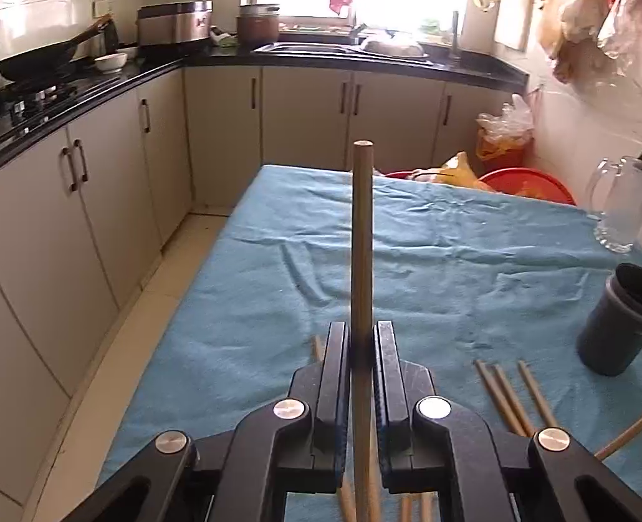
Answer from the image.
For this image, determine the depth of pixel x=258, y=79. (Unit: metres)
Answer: Depth: 1.407 metres.
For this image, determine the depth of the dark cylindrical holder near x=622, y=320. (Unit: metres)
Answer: Depth: 0.278 metres.
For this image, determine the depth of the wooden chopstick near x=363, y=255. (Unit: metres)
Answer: Depth: 0.109 metres.
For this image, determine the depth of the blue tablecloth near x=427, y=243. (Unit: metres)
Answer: Depth: 0.496 metres.
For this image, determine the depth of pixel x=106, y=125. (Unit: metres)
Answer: Depth: 0.995 metres.
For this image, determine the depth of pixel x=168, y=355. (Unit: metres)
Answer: Depth: 0.328 metres.
